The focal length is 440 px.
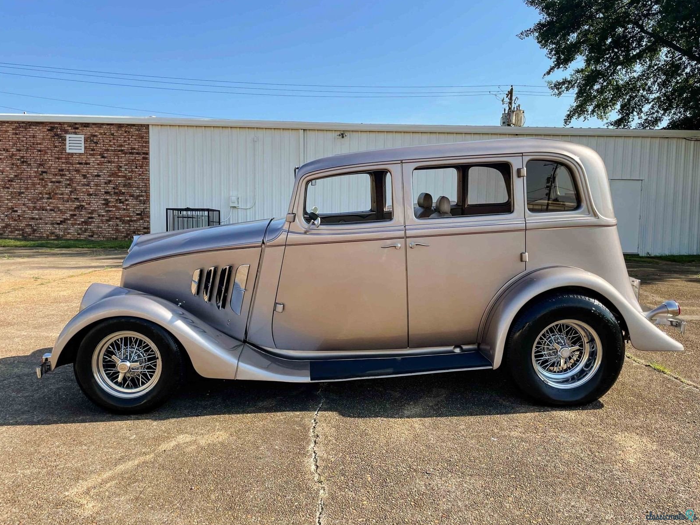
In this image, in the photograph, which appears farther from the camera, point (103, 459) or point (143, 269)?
point (143, 269)

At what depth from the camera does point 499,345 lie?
336 cm

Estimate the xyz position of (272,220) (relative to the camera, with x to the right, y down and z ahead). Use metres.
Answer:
(-0.72, -0.39, 4.04)

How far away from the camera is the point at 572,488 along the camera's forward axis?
2406 millimetres

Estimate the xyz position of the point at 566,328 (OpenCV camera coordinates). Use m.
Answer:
(1.73, 0.53, 3.49)

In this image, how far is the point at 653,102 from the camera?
54.9ft

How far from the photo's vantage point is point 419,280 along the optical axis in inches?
138

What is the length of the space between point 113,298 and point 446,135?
506 inches

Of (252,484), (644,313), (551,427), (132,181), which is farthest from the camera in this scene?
(132,181)

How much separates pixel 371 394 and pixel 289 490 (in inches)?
55.4

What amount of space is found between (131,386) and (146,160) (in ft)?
43.3

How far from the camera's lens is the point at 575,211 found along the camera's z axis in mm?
3551

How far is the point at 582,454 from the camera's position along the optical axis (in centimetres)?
274

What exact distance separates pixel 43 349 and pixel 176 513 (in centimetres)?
348

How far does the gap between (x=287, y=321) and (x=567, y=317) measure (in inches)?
87.0

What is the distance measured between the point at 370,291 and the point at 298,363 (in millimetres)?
814

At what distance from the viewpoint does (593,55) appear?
614 inches

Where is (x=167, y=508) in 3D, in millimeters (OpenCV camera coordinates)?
(-935, 1256, 2239)

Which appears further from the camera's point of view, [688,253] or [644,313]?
[688,253]

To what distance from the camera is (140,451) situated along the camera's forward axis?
2.77 metres

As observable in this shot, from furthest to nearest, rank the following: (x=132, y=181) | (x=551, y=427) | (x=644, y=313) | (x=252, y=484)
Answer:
(x=132, y=181) > (x=644, y=313) > (x=551, y=427) > (x=252, y=484)

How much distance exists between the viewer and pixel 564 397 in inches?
134

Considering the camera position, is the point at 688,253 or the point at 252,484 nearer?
the point at 252,484
